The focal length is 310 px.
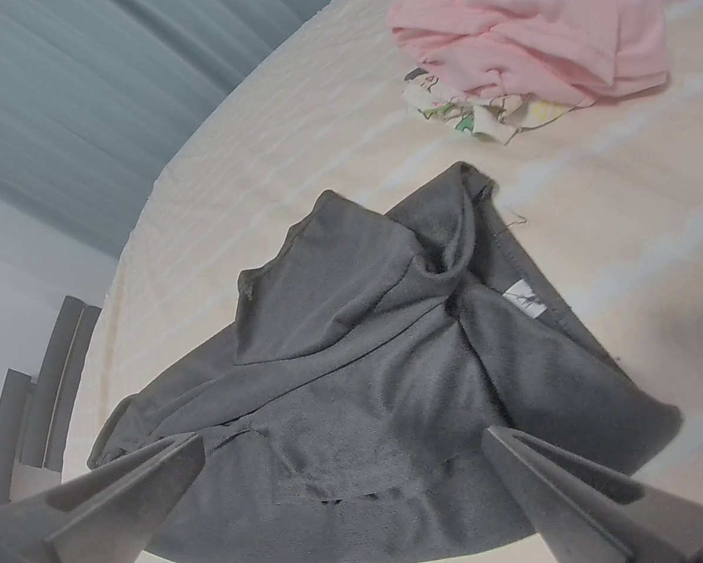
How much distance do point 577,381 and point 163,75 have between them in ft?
5.792

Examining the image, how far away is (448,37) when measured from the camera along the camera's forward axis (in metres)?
0.191

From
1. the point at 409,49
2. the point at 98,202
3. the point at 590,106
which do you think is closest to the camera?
the point at 590,106

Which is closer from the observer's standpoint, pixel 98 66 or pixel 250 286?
pixel 250 286

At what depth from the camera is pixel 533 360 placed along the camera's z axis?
0.413 ft

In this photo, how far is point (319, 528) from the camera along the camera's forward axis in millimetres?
145

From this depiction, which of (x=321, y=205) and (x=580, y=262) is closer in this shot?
(x=580, y=262)

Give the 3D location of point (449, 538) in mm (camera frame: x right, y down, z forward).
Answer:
(45, 114, 109)

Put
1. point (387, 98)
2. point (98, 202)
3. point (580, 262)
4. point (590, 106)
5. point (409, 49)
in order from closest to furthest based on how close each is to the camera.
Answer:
point (580, 262) → point (590, 106) → point (409, 49) → point (387, 98) → point (98, 202)

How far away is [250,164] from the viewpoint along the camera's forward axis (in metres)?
0.459

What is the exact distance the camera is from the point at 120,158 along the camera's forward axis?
4.770 feet

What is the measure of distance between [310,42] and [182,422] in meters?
0.835

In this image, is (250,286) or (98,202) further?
(98,202)

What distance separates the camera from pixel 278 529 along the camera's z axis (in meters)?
0.158

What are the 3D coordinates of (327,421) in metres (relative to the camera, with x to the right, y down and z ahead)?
(-0.014, 0.086, 0.178)

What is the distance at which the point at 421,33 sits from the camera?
0.206 m

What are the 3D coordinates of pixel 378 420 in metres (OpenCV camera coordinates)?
(0.015, 0.076, 0.158)

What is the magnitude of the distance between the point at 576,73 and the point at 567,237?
0.328 feet

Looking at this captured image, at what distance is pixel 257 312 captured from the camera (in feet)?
0.869

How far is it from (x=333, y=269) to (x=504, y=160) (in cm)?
14.2

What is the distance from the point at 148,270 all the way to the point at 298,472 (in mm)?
629

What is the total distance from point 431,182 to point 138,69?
1689 mm

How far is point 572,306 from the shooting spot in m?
0.128
